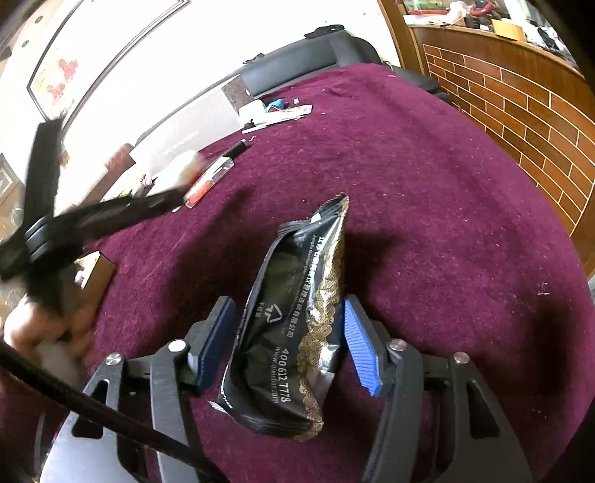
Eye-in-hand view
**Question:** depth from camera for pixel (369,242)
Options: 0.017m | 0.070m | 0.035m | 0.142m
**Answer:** 0.142m

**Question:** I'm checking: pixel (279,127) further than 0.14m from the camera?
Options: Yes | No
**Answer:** Yes

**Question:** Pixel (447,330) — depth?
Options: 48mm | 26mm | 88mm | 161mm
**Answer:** 88mm

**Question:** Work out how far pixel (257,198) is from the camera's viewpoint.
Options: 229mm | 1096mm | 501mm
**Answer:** 229mm

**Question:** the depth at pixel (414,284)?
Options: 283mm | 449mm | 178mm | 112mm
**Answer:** 112mm

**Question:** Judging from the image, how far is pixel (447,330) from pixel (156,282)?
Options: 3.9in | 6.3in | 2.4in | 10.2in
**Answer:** 10.2in

